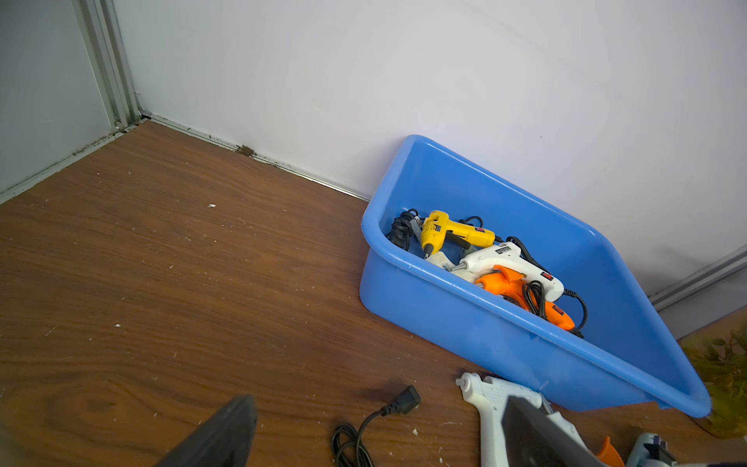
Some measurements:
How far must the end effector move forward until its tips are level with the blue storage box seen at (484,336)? 6.1 in ahead.
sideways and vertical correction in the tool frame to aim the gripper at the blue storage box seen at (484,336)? Move 4.8 in to the right and 4.7 in down.
